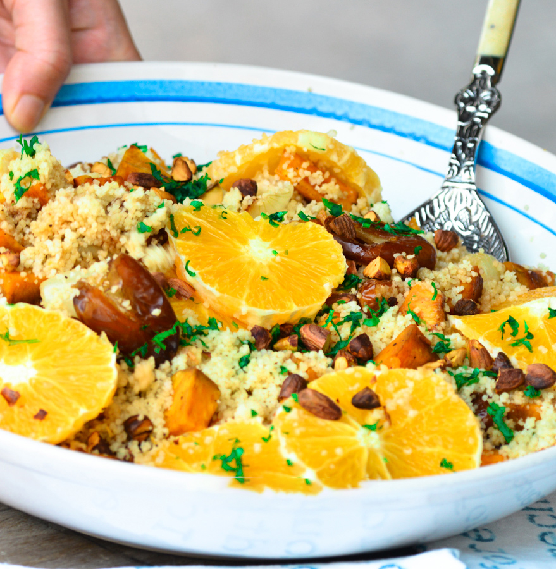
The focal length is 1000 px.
approx. length of the orange slice near <381, 434>: 7 cm
the orange slice near <381, 434> to the whole almond near <319, 404> straight line: 2 cm
